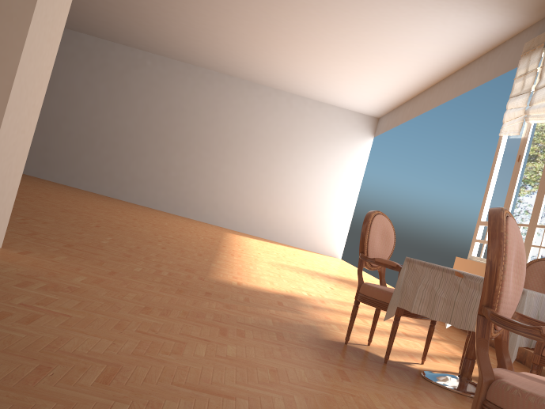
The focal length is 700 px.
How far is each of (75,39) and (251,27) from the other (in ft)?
24.2

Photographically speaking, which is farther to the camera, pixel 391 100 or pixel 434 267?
pixel 391 100

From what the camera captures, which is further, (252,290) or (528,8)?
(528,8)

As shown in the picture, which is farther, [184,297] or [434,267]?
[184,297]

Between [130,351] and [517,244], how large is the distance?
65.3 inches

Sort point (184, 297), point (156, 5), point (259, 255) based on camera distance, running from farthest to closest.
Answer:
point (156, 5), point (259, 255), point (184, 297)

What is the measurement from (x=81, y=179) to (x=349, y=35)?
956cm

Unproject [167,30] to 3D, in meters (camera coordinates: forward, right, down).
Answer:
(15.54, -2.32, -3.84)

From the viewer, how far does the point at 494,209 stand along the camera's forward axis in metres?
2.17

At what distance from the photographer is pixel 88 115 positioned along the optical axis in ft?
61.6

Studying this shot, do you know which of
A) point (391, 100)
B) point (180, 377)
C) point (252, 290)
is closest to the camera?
point (180, 377)

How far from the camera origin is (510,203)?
792 cm

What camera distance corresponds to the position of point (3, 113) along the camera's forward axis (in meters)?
4.25

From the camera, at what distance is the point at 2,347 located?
8.39ft

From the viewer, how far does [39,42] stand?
14.8 ft

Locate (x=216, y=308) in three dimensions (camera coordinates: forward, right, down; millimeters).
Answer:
(4770, -378, 700)

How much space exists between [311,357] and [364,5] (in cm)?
740

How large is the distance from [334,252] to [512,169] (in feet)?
36.4

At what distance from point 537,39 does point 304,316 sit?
197 inches

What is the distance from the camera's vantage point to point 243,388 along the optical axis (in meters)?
2.88

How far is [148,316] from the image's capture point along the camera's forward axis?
386 centimetres

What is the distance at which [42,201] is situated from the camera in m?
10.4

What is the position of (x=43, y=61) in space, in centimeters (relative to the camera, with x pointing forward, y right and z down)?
(468, -151, -95)
